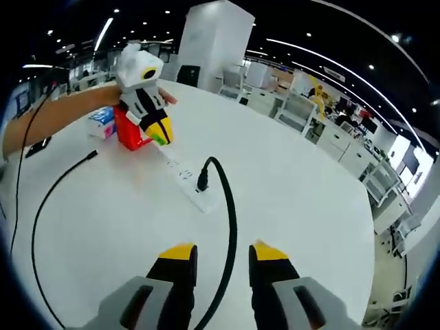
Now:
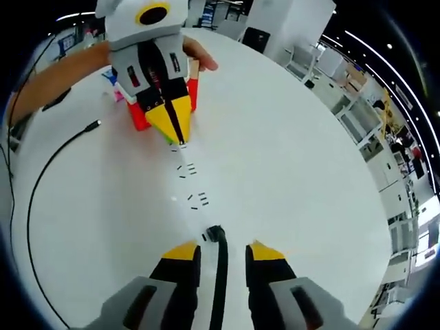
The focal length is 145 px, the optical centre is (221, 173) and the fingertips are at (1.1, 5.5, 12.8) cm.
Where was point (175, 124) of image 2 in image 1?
[164, 132]
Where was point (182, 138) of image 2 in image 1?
[169, 140]
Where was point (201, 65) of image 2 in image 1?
[166, 102]
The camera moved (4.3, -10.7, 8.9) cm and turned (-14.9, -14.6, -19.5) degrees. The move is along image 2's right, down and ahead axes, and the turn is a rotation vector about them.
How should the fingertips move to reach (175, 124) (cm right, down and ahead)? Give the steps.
Same point in image 1: (164, 132)
Lens distortion: small
Corrected for the turn = (164, 132) rotated by (14.9, 14.6, 19.5) degrees = (223, 79)
Parallax in x = 223 − 175 = 48 px
Pixels from centre = 223 − 221 = 2 px
Depth = (focal length × move right − pixels from centre × move ahead) ÷ parallax = (145 × 4.3 − 2 × 8.9) ÷ 48 = (623.5 − 17.8) ÷ 48 = 605.7 ÷ 48 = 12.6 cm
Right of the camera ≈ -4.3 cm
Down from the camera ≈ -4.6 cm
Offset = (right, down, depth) − fingertips = (-4.3, -4.6, 12.6) − (1.1, 5.5, 12.8) = (-5.4, -10.1, -0.2) cm
Is that point where the fingertips would close? no
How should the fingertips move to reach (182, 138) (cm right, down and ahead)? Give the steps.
Same point in image 1: (169, 140)
Lens distortion: too large to triangulate
Depth by eye ≈ 14.4 cm
Right of the camera ≈ -4.0 cm
Down from the camera ≈ -3.6 cm
Offset = (right, down, depth) − fingertips = (-4.0, -3.6, 14.4) − (1.1, 5.5, 12.8) = (-5.1, -9.1, 1.6) cm
Is that point where the fingertips would close? no
